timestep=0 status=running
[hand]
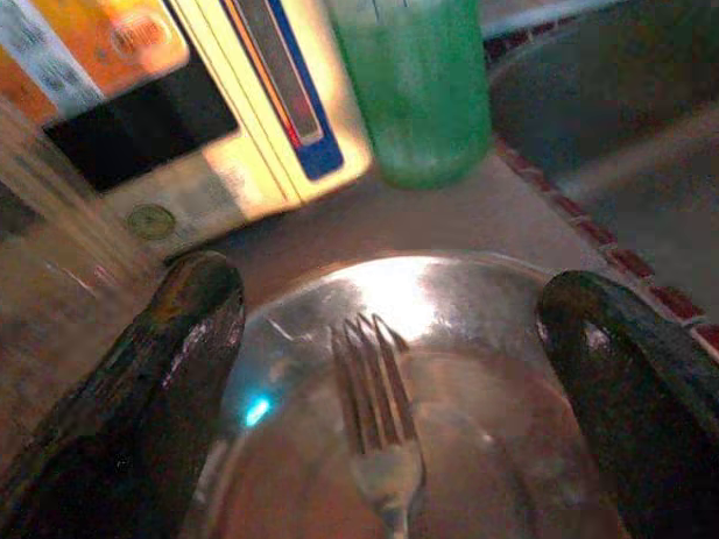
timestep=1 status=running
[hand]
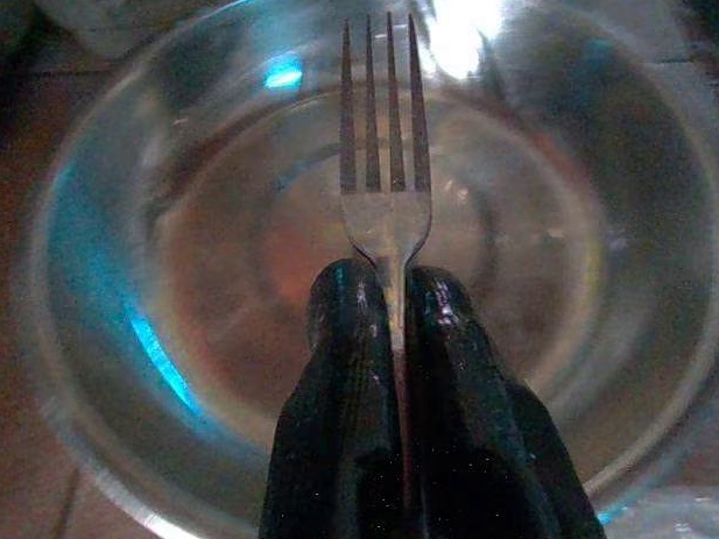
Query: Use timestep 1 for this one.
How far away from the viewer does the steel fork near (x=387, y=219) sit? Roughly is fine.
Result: 11 centimeters
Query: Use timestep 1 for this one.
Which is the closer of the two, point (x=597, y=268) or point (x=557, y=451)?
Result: point (x=557, y=451)
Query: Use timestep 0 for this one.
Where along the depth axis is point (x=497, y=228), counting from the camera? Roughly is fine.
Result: 21 centimeters
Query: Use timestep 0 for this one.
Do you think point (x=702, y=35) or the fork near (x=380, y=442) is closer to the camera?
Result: the fork near (x=380, y=442)
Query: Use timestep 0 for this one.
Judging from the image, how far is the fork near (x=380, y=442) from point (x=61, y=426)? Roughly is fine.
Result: 12 centimeters
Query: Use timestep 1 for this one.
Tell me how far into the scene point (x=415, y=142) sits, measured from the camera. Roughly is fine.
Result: 12 centimeters
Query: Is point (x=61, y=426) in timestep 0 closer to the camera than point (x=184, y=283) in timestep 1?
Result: yes
